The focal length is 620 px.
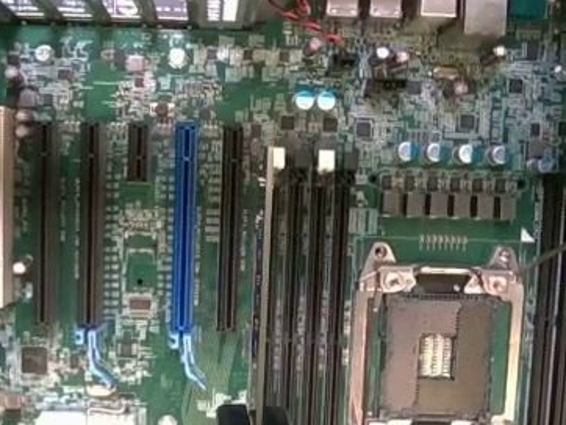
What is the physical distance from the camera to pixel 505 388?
29.1cm

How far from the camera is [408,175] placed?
0.926ft

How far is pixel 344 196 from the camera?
0.27 metres

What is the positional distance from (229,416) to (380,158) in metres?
0.17

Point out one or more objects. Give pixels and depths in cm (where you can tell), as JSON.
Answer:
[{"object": "ram", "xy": [263, 292]}, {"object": "motherboard", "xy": [146, 61], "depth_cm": 26.8}, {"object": "processor socket", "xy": [435, 350], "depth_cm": 28.7}]

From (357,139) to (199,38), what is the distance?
0.08m

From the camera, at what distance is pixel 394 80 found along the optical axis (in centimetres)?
27.3

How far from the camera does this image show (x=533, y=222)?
29.1cm

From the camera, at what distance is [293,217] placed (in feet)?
0.90

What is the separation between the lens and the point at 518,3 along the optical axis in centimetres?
27.9

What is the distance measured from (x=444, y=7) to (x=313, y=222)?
0.10 meters

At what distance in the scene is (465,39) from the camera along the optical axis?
26.6 centimetres

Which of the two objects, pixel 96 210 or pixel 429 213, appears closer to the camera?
pixel 96 210

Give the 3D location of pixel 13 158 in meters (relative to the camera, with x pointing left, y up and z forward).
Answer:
(0.118, 0.024, 0.259)

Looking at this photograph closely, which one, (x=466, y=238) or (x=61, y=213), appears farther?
(x=466, y=238)

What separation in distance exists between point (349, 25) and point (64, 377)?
0.664ft

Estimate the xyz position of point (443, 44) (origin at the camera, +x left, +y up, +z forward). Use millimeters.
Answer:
(-69, 73, 281)

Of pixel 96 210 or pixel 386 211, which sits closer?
pixel 96 210
